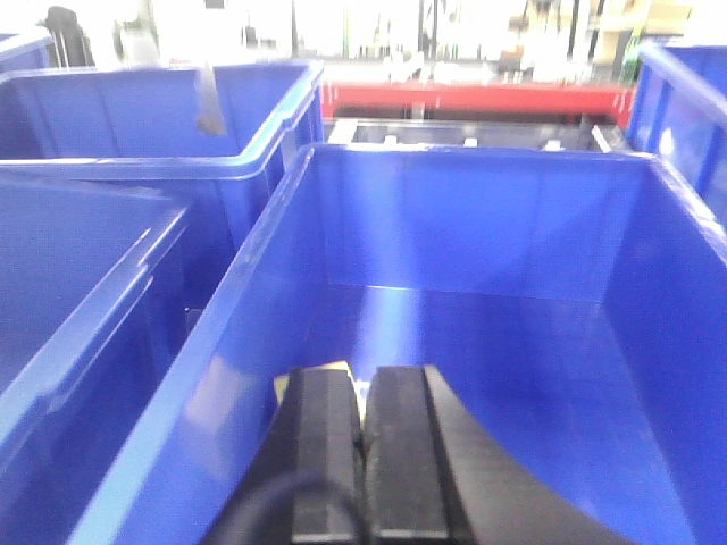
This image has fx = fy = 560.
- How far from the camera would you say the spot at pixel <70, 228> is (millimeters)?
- 511 millimeters
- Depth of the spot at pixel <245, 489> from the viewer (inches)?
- 3.1 inches
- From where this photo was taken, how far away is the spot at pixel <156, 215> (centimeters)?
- 49.6 centimeters
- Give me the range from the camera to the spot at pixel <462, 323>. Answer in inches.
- 23.5 inches
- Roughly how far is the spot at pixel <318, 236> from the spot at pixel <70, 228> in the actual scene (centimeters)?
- 23.2 centimeters
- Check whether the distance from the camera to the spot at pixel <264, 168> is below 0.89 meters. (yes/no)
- yes
